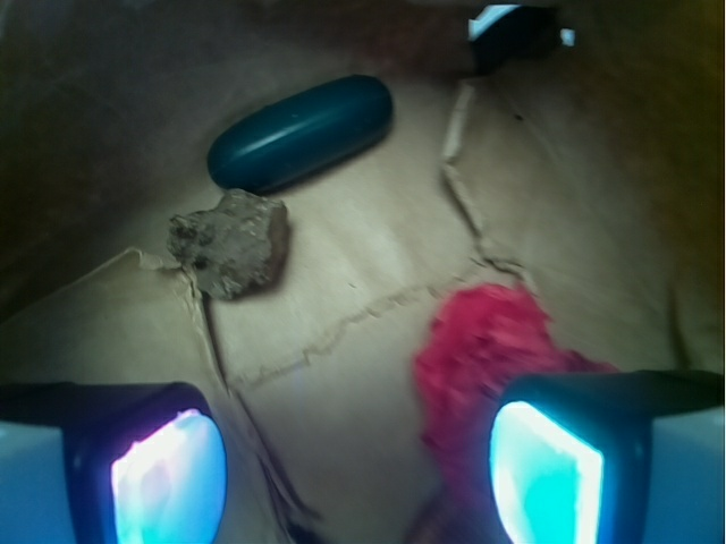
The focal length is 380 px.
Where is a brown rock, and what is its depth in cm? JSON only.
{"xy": [229, 241], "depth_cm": 11.3}
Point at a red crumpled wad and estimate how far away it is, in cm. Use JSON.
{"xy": [487, 354], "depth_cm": 9.8}
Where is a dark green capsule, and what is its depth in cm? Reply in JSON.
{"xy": [302, 132], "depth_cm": 12.9}
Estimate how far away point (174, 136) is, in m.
0.129
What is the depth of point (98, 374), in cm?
12.2
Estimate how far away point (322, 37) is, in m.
0.129
